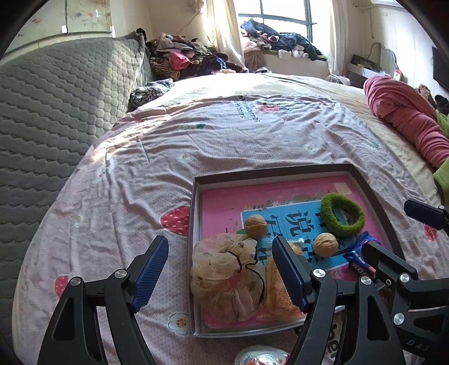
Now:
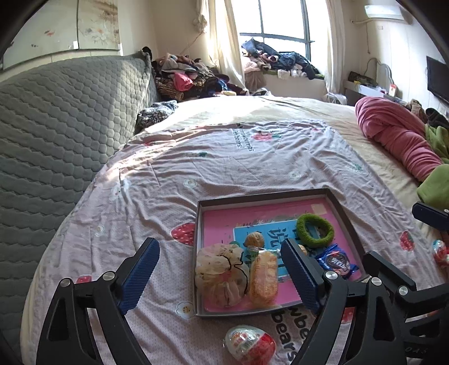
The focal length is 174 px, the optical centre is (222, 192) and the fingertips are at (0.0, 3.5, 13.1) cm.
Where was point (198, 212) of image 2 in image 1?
[194, 192]
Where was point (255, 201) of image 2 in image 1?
[267, 177]
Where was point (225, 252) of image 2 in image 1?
[232, 246]
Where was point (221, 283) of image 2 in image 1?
[227, 291]
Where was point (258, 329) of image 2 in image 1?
[279, 351]
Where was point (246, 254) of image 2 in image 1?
[259, 246]
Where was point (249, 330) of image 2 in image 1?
[269, 355]
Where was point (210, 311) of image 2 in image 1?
[213, 327]
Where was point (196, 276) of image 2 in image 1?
[192, 281]
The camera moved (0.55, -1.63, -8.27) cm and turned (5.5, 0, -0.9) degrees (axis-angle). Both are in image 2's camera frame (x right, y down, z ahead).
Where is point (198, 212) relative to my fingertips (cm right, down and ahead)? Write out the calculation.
In image 1: (194, 192)
Lens distortion: small
With the camera's turn undone = (194, 192) rotated by (-5.5, 0, 0.9) degrees = (194, 208)
Shift in x = 194 − 198 = -4 px, too small to triangulate
Depth by eye ≈ 34.7 cm
Right of the camera = (x − centre x) × depth ÷ focal length = (198 − 222) × 34.7 ÷ 174 = -4.8 cm
Down from the camera = (y − centre y) × depth ÷ focal length = (212 − 192) × 34.7 ÷ 174 = 4.0 cm
Offset = (right, down, depth) − fingertips = (-4.8, 4.0, 34.7) − (0.0, 3.5, 13.1) = (-4.8, 0.5, 21.6) cm
If I closed now, would that point be between the fingertips? no
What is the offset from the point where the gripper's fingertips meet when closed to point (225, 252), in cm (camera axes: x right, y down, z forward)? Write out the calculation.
In image 1: (232, 246)
Lens distortion: too large to triangulate
Depth by eye ≈ 25.6 cm
Right of the camera ≈ 0.5 cm
Down from the camera ≈ 9.2 cm
Offset = (right, down, depth) − fingertips = (0.5, 9.2, 25.6) − (0.0, 3.5, 13.1) = (0.5, 5.7, 12.5) cm
If I closed now, would that point be between the fingertips? no
